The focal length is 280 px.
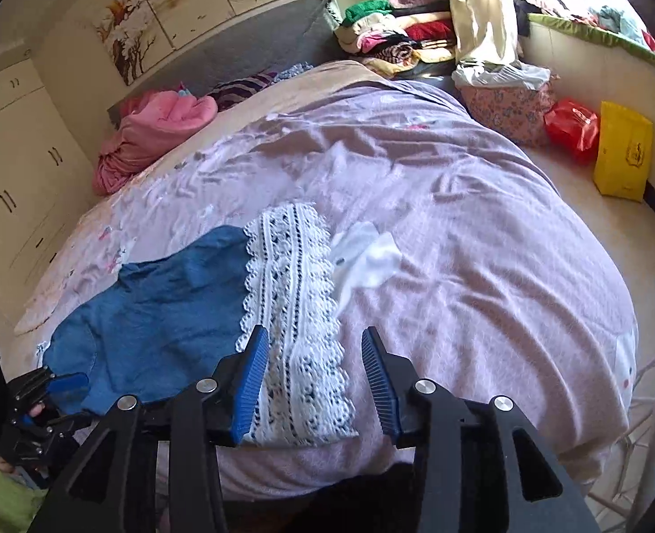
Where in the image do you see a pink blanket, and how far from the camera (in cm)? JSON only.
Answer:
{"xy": [151, 137], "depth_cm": 110.3}

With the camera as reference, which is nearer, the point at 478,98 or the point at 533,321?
the point at 533,321

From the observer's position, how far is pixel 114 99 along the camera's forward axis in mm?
1652

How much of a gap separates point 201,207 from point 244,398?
1.369ft

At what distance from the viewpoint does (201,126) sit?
1.233 meters

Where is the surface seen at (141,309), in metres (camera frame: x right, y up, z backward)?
(-0.213, -0.050, -0.261)

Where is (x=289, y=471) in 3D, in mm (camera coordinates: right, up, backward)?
(-23, -136, -143)

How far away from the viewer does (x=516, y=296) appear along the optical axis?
150 mm

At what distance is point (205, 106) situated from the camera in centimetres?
132.2

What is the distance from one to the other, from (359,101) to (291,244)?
448mm

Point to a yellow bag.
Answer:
(622, 155)

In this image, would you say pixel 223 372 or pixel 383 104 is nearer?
pixel 223 372

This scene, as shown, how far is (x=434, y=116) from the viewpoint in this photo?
0.356m

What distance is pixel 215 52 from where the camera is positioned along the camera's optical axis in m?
1.511

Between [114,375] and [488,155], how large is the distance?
1.667ft

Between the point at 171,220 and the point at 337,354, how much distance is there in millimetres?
413

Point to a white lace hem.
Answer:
(294, 312)

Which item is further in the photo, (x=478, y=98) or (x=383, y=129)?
(x=478, y=98)

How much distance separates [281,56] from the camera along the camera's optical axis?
156.9 centimetres

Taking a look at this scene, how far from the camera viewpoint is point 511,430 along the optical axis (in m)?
0.052
